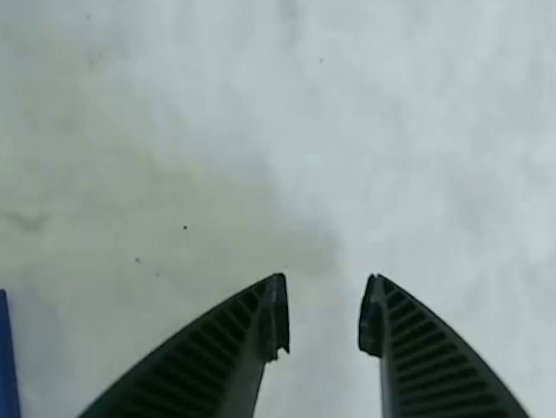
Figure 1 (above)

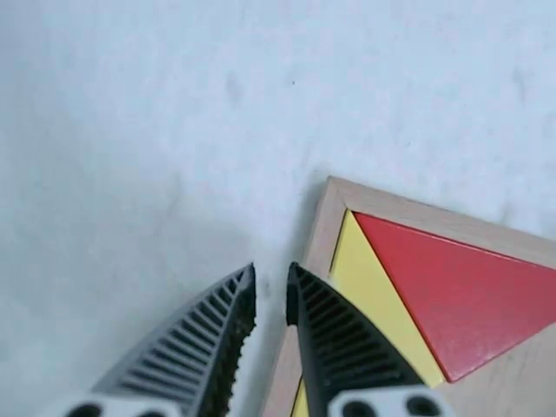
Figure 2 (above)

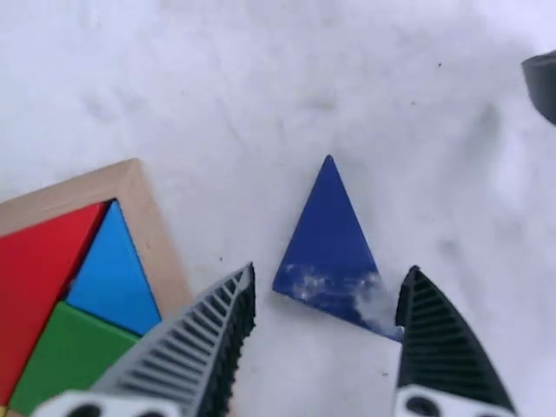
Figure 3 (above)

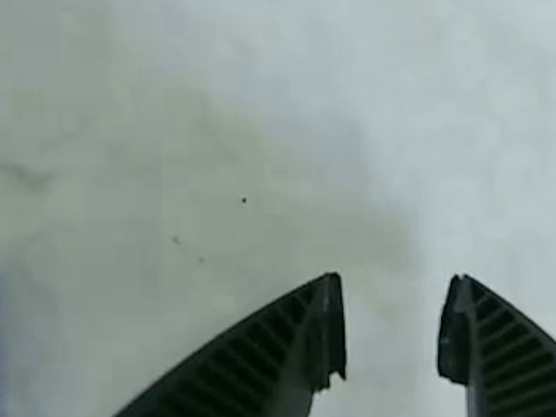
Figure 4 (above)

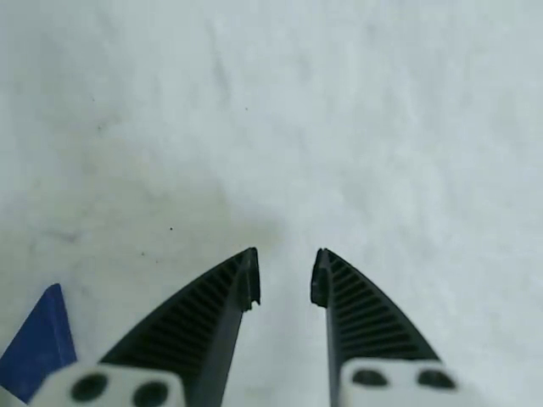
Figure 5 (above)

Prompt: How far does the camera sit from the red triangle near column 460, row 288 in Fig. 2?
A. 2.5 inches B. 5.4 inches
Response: B

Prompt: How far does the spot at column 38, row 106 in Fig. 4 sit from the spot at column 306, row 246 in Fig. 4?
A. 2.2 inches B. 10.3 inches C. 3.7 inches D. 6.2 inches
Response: A

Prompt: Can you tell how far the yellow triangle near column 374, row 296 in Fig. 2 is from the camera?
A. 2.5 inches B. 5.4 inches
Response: B

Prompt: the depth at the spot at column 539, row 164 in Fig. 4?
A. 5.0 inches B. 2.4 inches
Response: A

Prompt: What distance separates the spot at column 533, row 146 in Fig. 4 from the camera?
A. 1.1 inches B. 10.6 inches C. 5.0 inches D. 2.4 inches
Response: C

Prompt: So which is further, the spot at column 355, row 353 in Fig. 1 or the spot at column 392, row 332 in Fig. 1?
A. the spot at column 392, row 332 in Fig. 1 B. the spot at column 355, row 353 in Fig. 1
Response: B

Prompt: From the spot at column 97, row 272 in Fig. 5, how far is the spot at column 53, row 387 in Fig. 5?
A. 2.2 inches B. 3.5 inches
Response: B

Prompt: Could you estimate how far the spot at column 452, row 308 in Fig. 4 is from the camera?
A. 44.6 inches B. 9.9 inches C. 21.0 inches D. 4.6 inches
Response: D

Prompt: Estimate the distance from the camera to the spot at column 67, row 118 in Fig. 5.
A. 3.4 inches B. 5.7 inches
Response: B

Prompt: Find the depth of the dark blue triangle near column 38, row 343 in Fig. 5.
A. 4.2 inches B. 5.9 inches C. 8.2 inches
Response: B

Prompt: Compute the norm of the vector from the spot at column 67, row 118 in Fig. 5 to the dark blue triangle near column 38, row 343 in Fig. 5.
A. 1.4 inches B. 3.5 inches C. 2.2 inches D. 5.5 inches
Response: B

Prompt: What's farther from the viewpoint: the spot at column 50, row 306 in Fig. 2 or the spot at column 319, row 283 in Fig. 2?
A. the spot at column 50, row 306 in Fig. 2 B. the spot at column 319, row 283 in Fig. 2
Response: A

